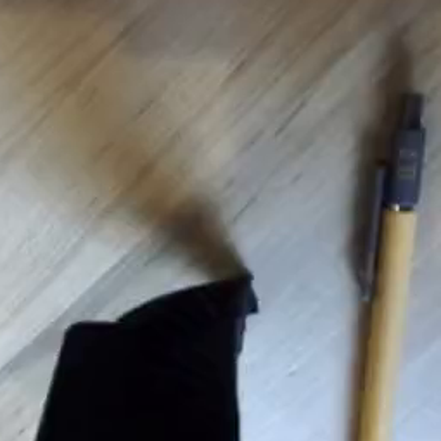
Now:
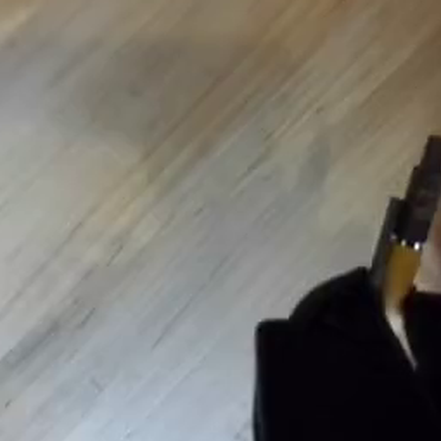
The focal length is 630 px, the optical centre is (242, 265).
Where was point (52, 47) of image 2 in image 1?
out of view
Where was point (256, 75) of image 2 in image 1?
out of view
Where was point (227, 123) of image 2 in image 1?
out of view
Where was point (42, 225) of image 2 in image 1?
[184, 62]
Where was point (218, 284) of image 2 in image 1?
out of view
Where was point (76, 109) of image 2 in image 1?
out of view
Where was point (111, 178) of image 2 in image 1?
out of view
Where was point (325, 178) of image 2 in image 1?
out of view
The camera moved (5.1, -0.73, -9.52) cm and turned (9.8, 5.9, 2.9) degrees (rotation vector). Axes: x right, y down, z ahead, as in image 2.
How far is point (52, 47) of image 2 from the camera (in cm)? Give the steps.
Match in image 1: out of view, so can't triangulate
Estimated depth ≈ 26.4 cm
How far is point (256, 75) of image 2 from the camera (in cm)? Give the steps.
Match in image 1: out of view, so can't triangulate
Estimated depth ≈ 27.9 cm
